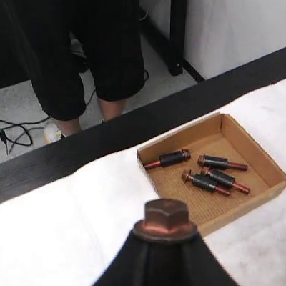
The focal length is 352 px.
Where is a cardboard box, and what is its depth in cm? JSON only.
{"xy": [264, 161], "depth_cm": 50.7}
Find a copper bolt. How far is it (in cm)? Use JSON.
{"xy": [165, 217], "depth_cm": 10.4}
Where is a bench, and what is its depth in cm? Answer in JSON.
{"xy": [36, 172], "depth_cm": 54.3}
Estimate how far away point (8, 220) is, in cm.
49.4
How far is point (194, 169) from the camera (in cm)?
53.7
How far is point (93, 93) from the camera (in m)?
1.660
